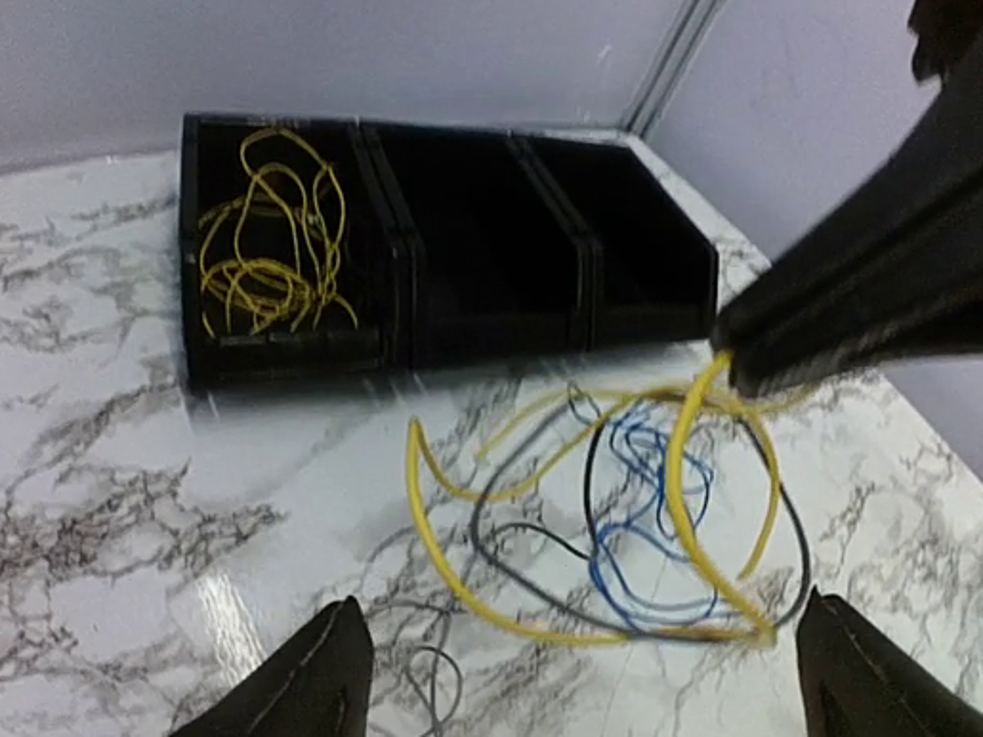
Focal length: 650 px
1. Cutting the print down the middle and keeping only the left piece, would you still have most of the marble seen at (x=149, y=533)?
Yes
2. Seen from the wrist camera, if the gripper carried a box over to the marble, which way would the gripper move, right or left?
Left
